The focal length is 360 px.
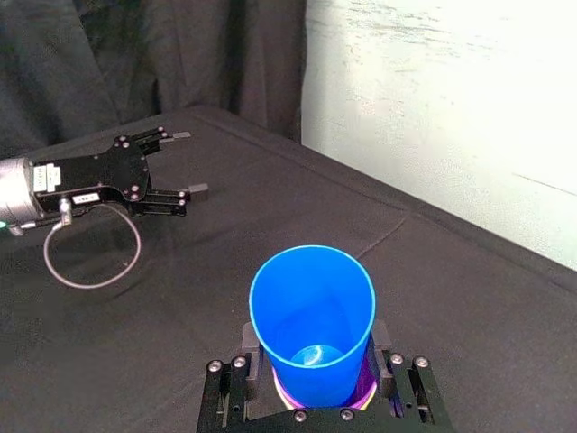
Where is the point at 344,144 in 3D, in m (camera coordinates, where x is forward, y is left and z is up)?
(0.947, -0.140, 0.206)

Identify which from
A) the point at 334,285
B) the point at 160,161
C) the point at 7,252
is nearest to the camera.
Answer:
the point at 334,285

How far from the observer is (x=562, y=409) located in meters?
0.27

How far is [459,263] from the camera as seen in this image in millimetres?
401

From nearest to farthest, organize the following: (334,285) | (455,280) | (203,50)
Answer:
1. (334,285)
2. (455,280)
3. (203,50)

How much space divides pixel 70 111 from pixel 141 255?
0.44 metres

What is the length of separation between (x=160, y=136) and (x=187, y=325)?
200mm

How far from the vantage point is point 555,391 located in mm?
285

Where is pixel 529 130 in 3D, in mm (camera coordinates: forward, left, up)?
(590, -399, 154)

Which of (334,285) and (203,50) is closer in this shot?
(334,285)

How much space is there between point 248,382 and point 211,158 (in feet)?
1.69

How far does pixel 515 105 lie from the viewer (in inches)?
23.29

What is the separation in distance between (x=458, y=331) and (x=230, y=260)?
250mm

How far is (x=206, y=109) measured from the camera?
0.80 metres

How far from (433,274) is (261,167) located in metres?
0.32

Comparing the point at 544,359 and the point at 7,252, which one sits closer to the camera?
the point at 544,359

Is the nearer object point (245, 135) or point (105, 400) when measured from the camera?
point (105, 400)

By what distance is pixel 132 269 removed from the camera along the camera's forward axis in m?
0.41

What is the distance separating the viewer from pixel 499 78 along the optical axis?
595mm

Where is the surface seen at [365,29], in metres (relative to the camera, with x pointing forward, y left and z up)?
(0.752, -0.156, 0.411)

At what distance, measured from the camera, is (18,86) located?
2.043 ft

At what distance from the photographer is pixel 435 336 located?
1.076ft

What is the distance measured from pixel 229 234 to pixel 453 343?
27.8 cm
